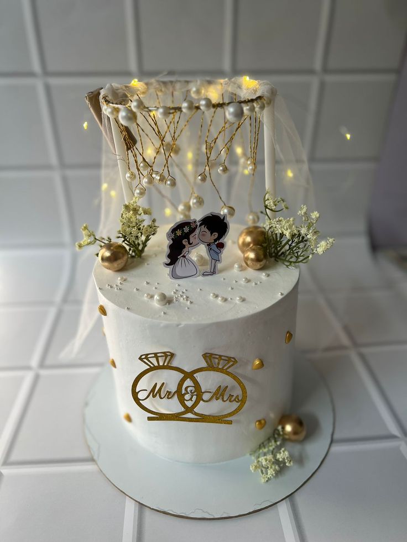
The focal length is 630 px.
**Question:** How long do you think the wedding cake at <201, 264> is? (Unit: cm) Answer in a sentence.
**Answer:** It's 29.3 centimeters long.

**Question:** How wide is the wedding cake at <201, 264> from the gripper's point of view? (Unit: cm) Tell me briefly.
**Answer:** roughly 18.5 centimeters

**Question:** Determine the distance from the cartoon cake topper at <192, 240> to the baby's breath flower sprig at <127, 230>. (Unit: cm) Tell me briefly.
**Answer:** Roughly 5.4 centimeters.

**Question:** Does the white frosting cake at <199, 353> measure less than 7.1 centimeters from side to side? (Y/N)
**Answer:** N

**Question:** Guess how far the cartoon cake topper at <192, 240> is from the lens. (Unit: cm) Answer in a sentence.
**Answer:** I'd estimate 47.2 centimeters.

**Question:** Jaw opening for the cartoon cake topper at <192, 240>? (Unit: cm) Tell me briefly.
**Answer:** About 4.6 centimeters.

